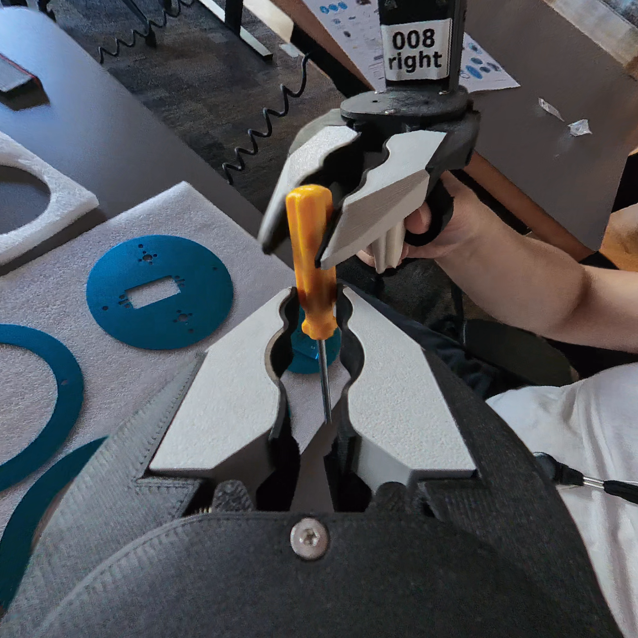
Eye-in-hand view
Question: What's the 3D distance the thin metal shaft @ column 324, row 386 to the screwdriver @ column 308, row 227? A rough figure will do. Say it as you would aloud.
Answer: ten centimetres

Question: What's the distance to the white foam sheet @ column 187, row 219 from the camera position? A rough figure will do. Say it as you would aloud.
Answer: thirty-three centimetres

Question: Depth to the screwdriver @ column 308, row 227, please. A rough figure will do. Say it as you would aloud.
Answer: twelve centimetres

Question: how far apart pixel column 100, row 408 and the white foam sheet @ column 187, row 219
A rough figure will do. Say it as you would aloud.
Answer: twenty centimetres

Question: Answer this for the image: the blue disc @ column 159, row 291 closer to the camera than the thin metal shaft @ column 324, row 386?
Answer: no

Question: Say the depth of pixel column 378, row 102. A rough figure will do. Say it as you would aloud.
Answer: nineteen centimetres

Question: I'd like to know which is nearer the camera: pixel column 313, row 236 or pixel column 543, row 494.
Answer: pixel column 543, row 494

Question: i need the depth for pixel column 342, row 610
A rough figure will do. Say it as you would aloud.
Answer: four centimetres

